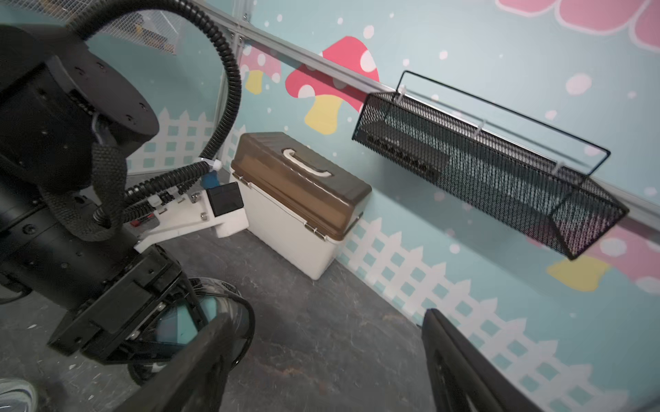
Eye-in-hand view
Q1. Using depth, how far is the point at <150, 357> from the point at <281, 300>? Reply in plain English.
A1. Roughly 32.4 cm.

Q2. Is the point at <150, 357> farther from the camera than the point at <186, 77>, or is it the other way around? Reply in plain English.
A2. It would be the point at <186, 77>.

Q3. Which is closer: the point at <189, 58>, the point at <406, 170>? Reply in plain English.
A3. The point at <406, 170>.

